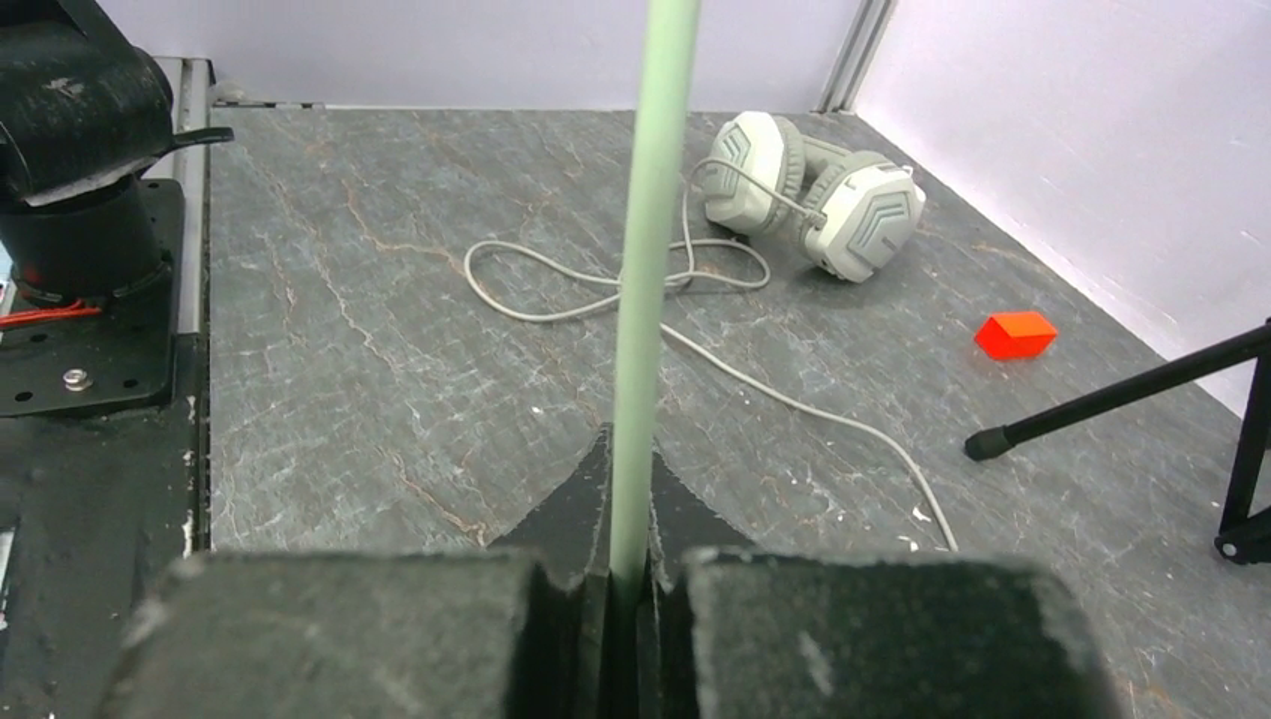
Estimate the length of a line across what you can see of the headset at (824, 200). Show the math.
Actual size ≈ 16.3 cm
Edges: (710, 151), (907, 236)
Size in the image = √((907 - 710)² + (236 - 151)²) = 215 px
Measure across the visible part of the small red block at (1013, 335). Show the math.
Actual size ≈ 5.7 cm
Edges: (976, 339), (1055, 332)
Size in the image = √((1055 - 976)² + (339 - 332)²) = 79 px
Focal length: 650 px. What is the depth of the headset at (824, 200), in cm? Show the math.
Depth = focal length × actual size / size in the image = 650 × 16.3 / 215 = 49.3 cm
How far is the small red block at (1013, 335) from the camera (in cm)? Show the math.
Depth = focal length × actual size / size in the image = 650 × 5.7 / 79 = 46.9 cm
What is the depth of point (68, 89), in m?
0.270
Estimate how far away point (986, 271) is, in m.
0.594
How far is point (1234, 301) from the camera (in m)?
0.528
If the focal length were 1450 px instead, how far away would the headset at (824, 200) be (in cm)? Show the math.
Depth = focal length × actual size / size in the image = 1450 × 16.3 / 215 = 109.9 cm
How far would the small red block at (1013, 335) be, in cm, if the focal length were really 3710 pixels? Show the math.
Depth = focal length × actual size / size in the image = 3710 × 5.7 / 79 = 267.7 cm
